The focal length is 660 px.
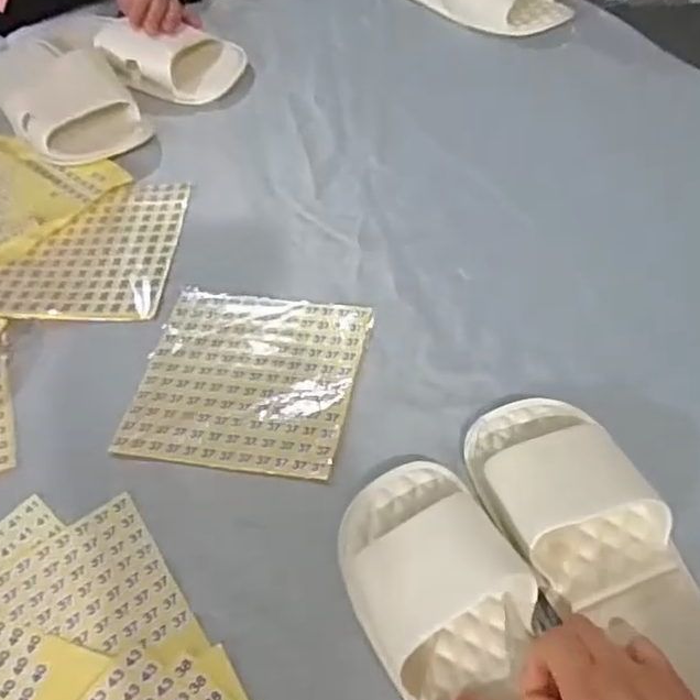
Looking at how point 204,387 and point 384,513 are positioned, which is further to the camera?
point 204,387

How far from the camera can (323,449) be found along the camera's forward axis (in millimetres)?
481

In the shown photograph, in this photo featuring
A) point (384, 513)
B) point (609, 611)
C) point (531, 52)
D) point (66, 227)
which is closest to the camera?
point (609, 611)

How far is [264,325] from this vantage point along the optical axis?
1.832 feet

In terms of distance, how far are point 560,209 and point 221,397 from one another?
0.330 meters

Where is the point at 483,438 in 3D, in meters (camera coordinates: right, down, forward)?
(0.095, 0.063, 0.451)

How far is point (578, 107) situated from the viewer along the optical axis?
65.2 cm

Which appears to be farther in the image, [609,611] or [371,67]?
[371,67]

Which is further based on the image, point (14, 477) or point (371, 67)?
point (371, 67)

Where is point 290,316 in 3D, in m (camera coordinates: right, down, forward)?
(-0.048, -0.027, 0.562)

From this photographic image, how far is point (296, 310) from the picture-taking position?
566 millimetres

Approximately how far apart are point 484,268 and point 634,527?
0.819 feet

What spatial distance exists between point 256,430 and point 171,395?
7.9cm

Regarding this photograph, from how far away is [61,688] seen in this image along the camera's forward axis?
1.358 ft

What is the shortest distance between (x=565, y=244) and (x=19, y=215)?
0.520m

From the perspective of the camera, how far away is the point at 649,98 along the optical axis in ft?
2.131

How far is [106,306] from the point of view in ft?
1.972

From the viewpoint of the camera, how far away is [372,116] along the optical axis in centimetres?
71.1

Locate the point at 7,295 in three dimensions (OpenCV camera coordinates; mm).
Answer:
(-296, -46, 618)

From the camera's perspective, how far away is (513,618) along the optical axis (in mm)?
379

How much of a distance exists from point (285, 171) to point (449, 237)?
19.6 cm

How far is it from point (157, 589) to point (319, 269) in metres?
0.295

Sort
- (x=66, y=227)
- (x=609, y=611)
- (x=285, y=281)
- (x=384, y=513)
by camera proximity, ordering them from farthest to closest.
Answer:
(x=66, y=227) → (x=285, y=281) → (x=384, y=513) → (x=609, y=611)
